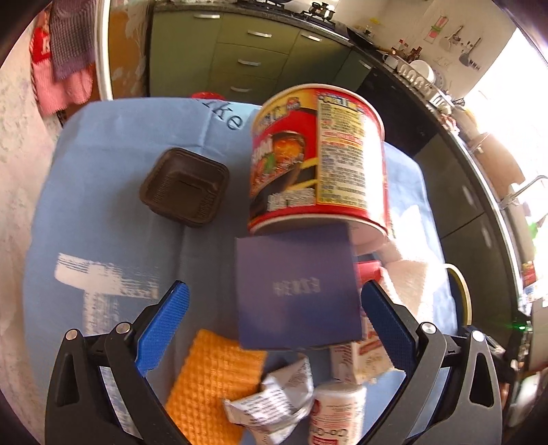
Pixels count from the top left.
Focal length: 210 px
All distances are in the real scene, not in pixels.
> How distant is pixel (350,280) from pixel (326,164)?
69mm.
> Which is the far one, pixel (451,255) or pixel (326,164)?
Pixel (451,255).
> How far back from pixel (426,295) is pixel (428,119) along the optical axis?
483mm.
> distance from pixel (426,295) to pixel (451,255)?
744mm.
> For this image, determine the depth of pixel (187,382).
109mm.
